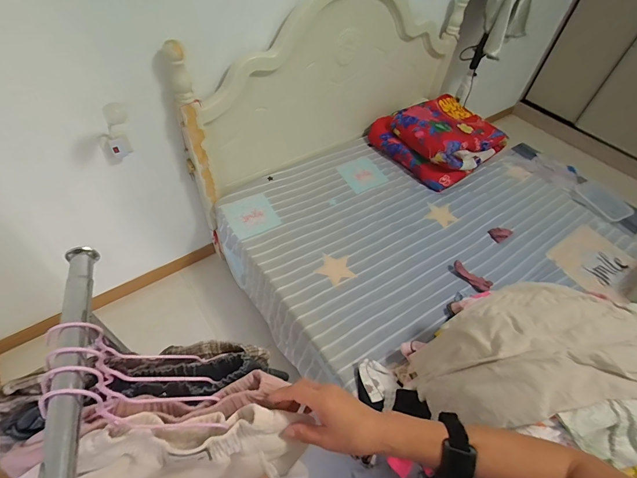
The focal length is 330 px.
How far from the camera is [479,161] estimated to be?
173.9 cm

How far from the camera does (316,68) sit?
1.42 meters

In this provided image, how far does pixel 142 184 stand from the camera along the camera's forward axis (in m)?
1.49

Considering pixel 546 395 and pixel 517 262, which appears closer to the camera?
pixel 546 395

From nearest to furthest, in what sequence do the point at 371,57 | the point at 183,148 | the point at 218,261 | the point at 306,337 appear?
the point at 306,337, the point at 183,148, the point at 371,57, the point at 218,261

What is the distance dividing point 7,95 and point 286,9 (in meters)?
0.94

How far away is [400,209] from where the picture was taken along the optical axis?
1587 millimetres

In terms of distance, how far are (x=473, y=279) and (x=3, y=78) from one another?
172.1 cm

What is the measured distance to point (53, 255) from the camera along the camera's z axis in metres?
1.27

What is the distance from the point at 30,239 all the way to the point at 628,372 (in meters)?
1.77

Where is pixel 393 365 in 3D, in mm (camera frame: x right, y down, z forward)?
(240, 405, 1074)

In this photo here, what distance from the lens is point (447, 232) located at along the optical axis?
4.951 ft

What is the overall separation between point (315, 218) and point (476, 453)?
124.2cm

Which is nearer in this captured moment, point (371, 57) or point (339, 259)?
point (339, 259)

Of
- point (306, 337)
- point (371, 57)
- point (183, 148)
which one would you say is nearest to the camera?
point (306, 337)

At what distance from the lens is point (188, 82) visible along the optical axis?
1.10m

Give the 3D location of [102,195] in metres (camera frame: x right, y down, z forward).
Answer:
(-0.904, -0.180, 1.399)

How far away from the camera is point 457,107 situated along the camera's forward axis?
1.82 meters

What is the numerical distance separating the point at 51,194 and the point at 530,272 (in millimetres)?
1925

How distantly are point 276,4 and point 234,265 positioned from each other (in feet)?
3.21

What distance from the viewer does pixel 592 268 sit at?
56.32 inches

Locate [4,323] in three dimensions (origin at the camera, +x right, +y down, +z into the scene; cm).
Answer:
(-109.4, 29.4, 116.6)
